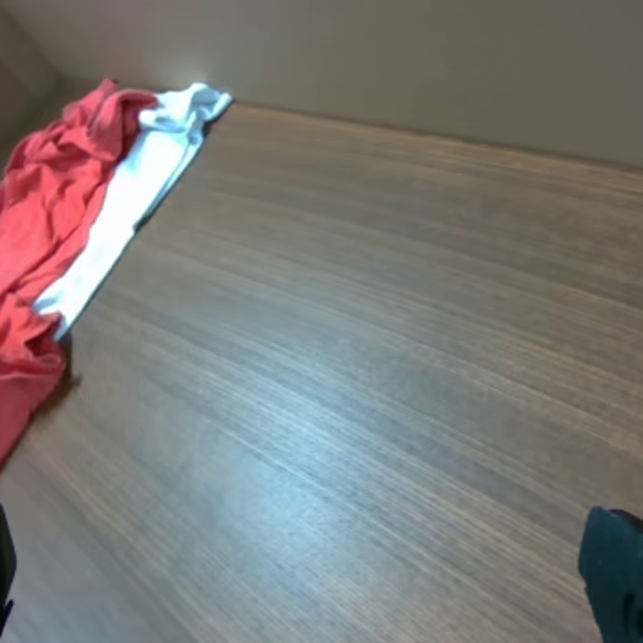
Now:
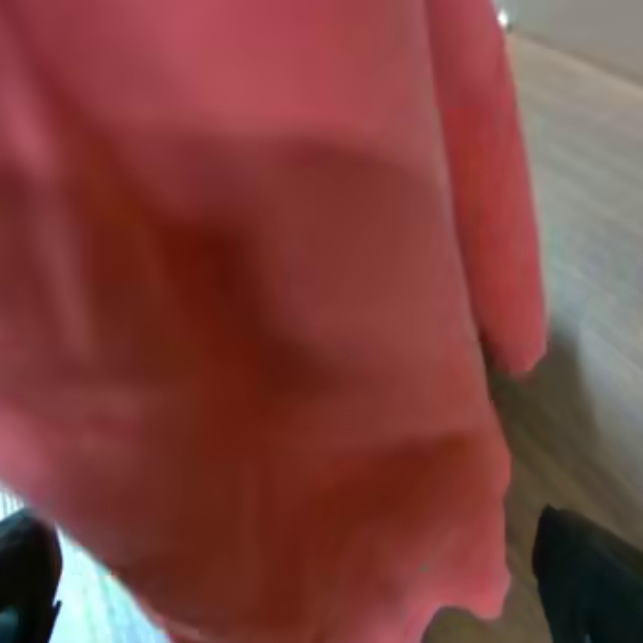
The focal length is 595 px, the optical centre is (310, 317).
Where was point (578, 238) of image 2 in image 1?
[318, 249]
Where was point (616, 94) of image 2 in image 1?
[319, 131]
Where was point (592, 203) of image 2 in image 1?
[322, 220]
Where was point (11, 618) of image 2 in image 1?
on the gripper
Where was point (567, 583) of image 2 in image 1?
on the gripper
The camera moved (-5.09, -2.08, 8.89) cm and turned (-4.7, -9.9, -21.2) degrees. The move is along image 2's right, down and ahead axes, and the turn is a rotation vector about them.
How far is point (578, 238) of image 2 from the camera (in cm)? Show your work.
Same point in image 1: (318, 249)
Lens distortion: small
With the camera's turn undone = (318, 249) rotated by (4.7, 9.9, 21.2) degrees = (455, 225)
Disparity in x = 455 - 578 = -123 px
Pixels from centre = 455 - 310 = 145 px
Depth = (focal length * move right - pixels from centre * move ahead) / disparity = (595 * (-5.09) - 145 * 8.89) / (-123) = (-3028.55 - 1289.05) / (-123) = -4317.6 / (-123) = 35.1 cm
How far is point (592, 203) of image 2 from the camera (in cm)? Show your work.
Same point in image 1: (322, 220)
Lens distortion: small
With the camera's turn undone = (322, 220) rotated by (4.7, 9.9, 21.2) degrees = (470, 198)
Disparity in x = 470 - 592 = -122 px
Pixels from centre = 470 - 310 = 160 px
Depth = (focal length * move right - pixels from centre * move ahead) / disparity = (595 * (-5.09) - 160 * 8.89) / (-122) = (-3028.55 - 1422.4) / (-122) = -4450.95 / (-122) = 36.5 cm
